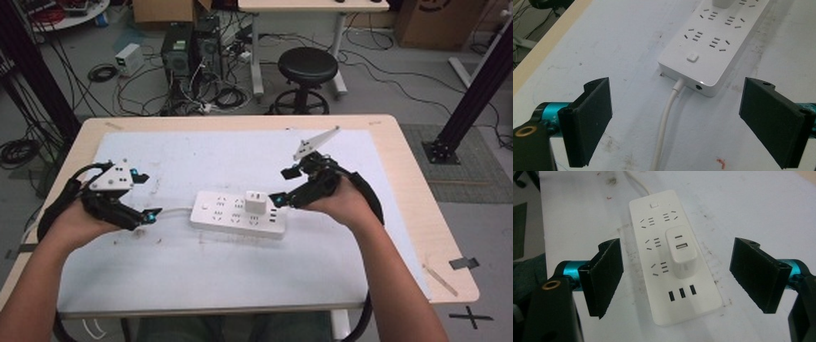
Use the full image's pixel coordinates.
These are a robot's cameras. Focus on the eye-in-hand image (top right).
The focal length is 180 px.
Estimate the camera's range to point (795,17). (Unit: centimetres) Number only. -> 25
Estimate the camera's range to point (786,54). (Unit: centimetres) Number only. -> 23
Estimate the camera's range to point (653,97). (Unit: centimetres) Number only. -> 25
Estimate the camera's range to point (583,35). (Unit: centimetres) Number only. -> 34
